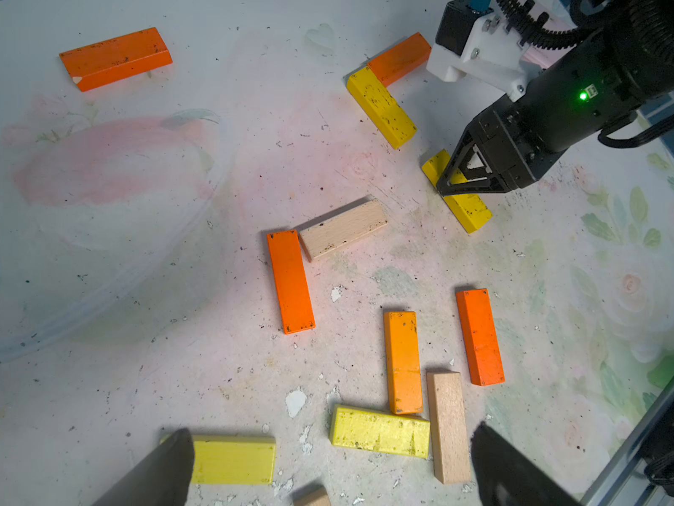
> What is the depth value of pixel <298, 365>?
Depth: 25.5 centimeters.
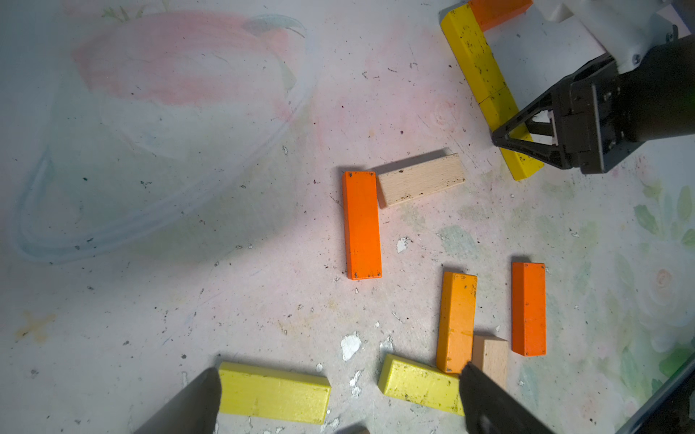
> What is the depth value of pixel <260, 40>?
Depth: 21.3 centimeters.
